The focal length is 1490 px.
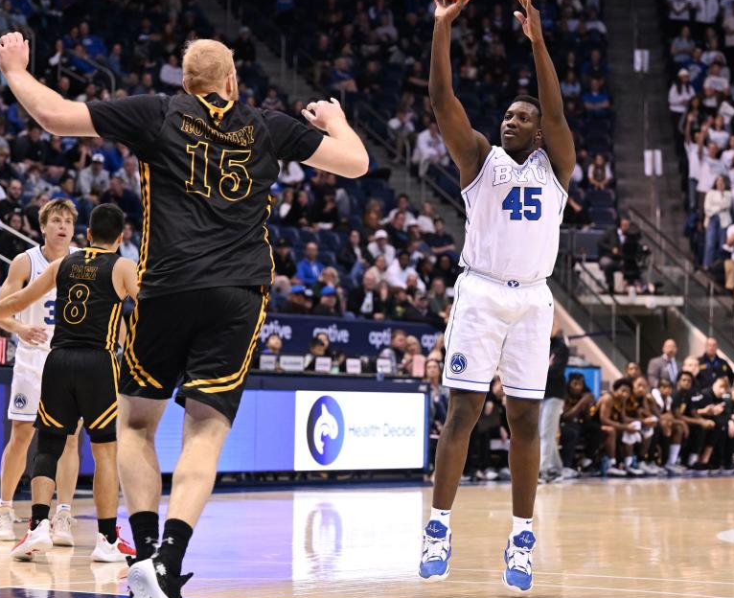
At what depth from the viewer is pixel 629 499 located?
1496cm

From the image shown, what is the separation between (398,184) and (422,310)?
545 centimetres

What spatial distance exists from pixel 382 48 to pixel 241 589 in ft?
74.4

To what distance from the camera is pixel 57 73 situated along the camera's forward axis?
22151mm

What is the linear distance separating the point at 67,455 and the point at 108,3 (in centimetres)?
1768

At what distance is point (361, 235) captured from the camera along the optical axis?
76.0 feet

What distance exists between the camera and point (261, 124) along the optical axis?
5.57 meters

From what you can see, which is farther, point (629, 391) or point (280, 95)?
point (280, 95)

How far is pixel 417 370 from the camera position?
18504 millimetres

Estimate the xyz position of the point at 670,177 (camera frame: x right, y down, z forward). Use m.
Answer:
(5.79, -2.31, 28.56)

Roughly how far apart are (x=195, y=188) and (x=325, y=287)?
1454 centimetres

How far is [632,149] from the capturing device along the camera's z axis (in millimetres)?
28968

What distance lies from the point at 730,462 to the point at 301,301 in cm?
712

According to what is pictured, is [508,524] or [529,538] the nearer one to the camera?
[529,538]

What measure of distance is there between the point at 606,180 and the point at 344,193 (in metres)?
5.70

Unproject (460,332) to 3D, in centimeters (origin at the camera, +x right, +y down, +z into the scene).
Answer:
(45, 16, 723)

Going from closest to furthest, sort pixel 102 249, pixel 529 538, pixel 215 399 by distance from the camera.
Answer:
pixel 215 399 → pixel 529 538 → pixel 102 249

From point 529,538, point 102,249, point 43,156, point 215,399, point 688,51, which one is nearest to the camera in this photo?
point 215,399

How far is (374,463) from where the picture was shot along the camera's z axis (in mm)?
17028

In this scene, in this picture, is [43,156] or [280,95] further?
[280,95]

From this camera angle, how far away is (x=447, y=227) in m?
25.7

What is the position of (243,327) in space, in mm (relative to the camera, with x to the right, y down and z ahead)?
(-449, 103, 5434)

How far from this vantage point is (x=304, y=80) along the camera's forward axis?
92.4 feet
